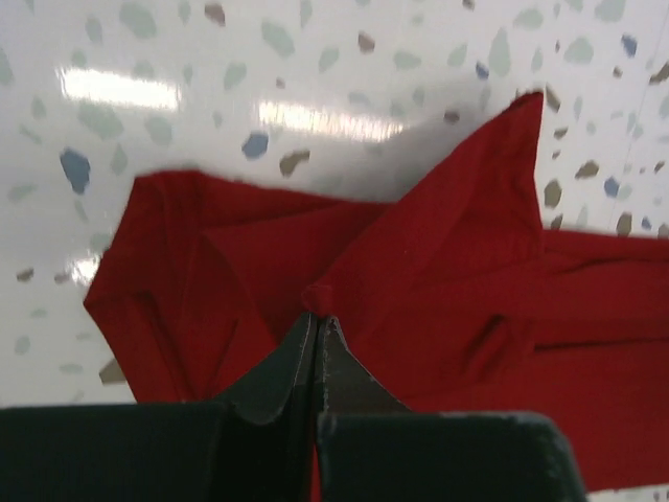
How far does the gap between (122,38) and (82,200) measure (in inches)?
3.20

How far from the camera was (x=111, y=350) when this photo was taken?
224 mm

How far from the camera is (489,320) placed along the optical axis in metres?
0.275

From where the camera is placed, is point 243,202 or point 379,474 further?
point 243,202

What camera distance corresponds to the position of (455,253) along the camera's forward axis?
24.3cm

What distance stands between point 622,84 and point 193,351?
1.054 feet

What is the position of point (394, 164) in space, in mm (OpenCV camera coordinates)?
(32, -53, 241)

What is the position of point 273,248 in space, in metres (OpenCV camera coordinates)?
(-0.035, -0.003, 0.212)

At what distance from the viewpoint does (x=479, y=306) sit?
0.256m

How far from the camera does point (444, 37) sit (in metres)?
0.231

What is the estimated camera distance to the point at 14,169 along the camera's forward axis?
7.62 inches

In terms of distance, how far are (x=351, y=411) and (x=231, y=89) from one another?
21.0cm

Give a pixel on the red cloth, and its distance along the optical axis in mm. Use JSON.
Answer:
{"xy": [319, 296], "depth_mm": 157}

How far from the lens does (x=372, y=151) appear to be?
0.236 metres

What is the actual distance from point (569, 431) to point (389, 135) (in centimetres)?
27.8

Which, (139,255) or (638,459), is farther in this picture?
(638,459)

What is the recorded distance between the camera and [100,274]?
0.679ft

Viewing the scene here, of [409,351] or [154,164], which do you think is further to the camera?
[409,351]
